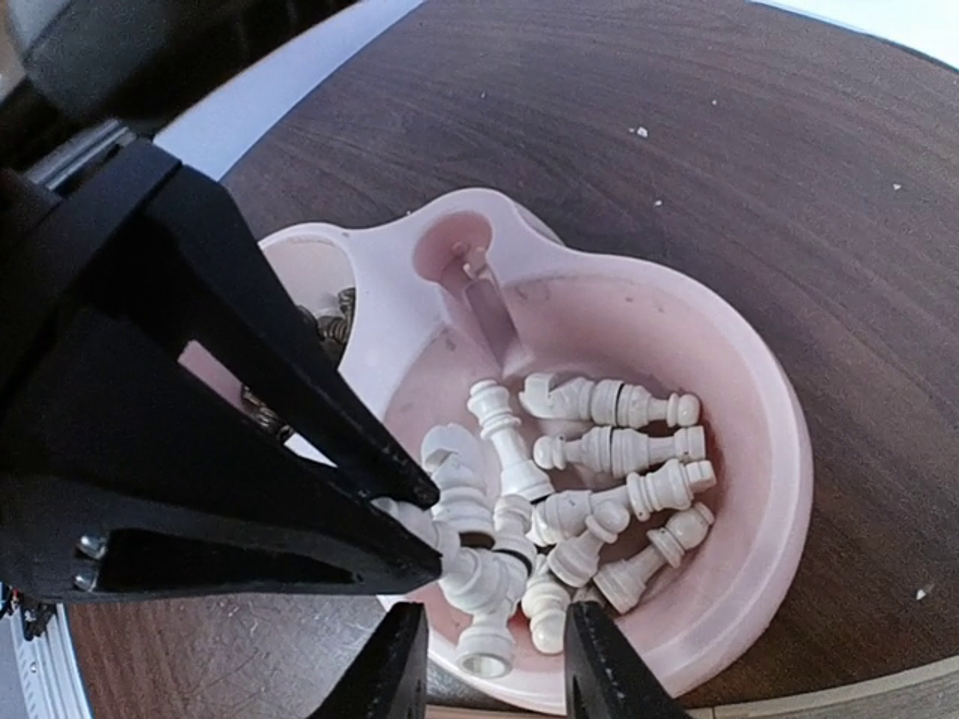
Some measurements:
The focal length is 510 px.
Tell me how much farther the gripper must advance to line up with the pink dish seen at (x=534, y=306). Something like 10.7 cm.
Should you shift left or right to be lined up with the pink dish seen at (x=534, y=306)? It's right for the pink dish seen at (x=534, y=306).
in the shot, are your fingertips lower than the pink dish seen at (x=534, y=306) Yes.
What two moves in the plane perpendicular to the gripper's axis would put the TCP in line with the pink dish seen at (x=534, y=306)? Move the gripper 1.4 cm to the right and 3.2 cm up.
